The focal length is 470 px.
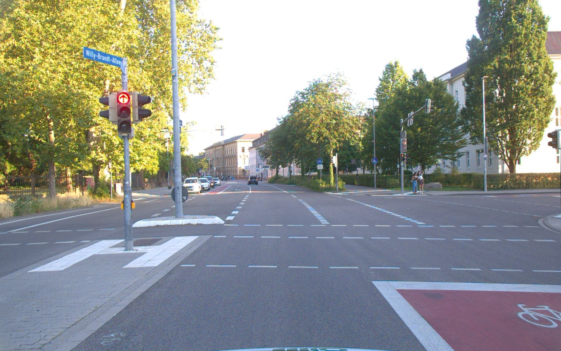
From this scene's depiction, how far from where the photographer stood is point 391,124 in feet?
160

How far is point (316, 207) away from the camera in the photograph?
22680mm

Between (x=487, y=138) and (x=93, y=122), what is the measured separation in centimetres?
3280

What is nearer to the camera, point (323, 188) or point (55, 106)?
point (55, 106)

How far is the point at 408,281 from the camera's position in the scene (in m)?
6.95

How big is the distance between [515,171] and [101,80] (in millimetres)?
35015

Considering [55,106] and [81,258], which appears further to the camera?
[55,106]

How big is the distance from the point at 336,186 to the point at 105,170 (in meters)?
20.2

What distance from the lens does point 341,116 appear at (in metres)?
42.6

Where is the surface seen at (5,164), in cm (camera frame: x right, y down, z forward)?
(-3244, -90, 5481)

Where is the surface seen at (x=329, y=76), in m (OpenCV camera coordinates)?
(4.08, -8.41, 43.24)

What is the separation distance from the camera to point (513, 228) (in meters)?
14.4

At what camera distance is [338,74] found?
143ft

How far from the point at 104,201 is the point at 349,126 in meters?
26.3

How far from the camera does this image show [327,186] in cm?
4402

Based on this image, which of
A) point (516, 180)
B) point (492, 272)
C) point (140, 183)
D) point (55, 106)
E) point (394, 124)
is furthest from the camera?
point (140, 183)

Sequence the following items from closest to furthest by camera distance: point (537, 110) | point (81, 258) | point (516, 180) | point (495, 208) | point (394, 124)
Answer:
1. point (81, 258)
2. point (495, 208)
3. point (516, 180)
4. point (537, 110)
5. point (394, 124)

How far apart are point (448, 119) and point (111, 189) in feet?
101

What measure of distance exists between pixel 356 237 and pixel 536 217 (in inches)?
384

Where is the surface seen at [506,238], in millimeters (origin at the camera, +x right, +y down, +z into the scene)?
(5636, 1604, 12034)

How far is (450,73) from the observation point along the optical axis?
64.8 meters

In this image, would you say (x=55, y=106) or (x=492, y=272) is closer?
(x=492, y=272)

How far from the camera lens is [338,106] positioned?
41.1 m
